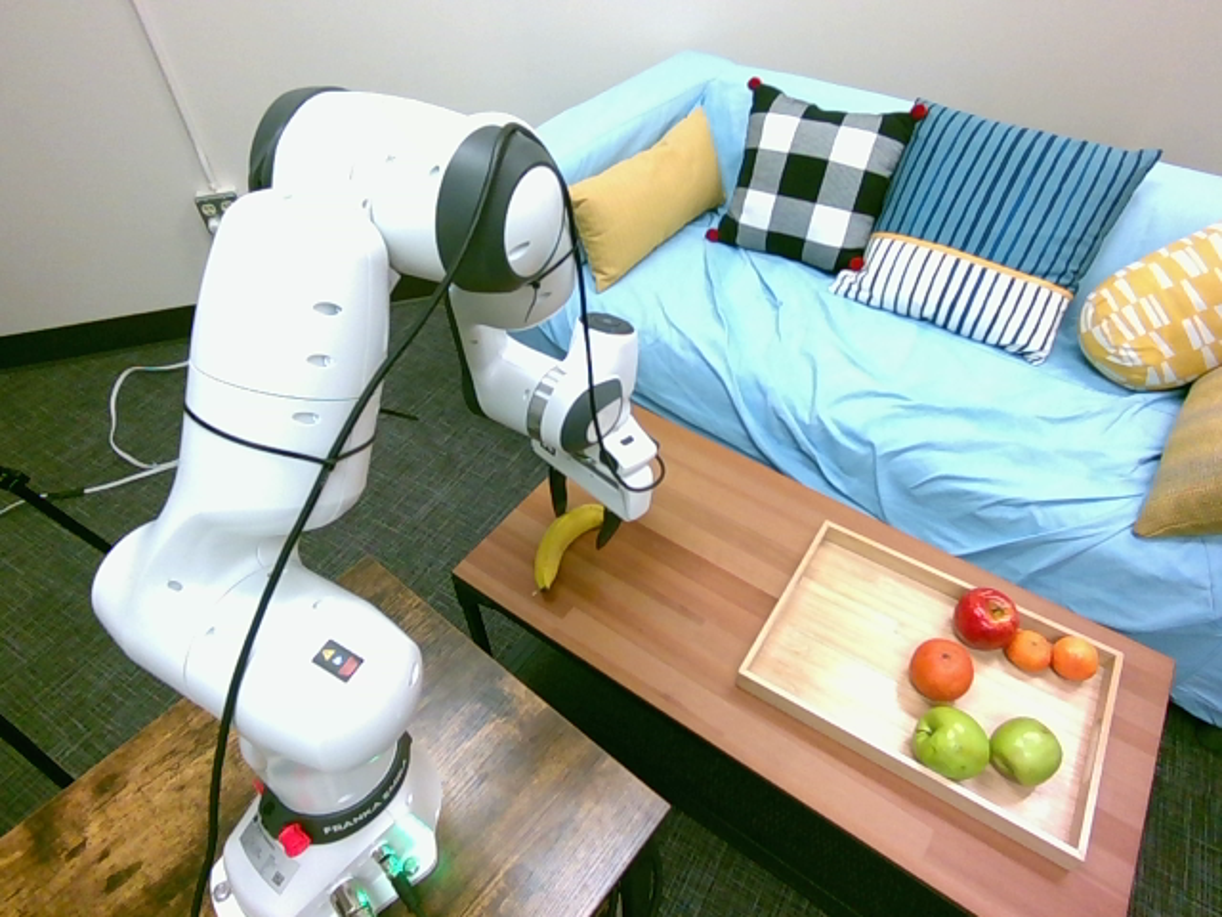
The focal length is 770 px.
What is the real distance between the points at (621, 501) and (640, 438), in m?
0.088
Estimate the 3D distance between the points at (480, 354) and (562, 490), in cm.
34.2
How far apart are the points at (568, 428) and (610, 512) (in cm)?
22.9
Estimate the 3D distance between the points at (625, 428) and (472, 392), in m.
0.211
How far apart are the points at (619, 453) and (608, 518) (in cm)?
13.0
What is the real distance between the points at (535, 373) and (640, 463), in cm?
19.1
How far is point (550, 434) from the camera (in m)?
0.879
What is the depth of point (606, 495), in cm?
103.9
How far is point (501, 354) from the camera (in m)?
0.870
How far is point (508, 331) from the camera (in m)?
0.717
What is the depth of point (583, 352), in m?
0.894
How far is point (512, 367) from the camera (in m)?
0.889
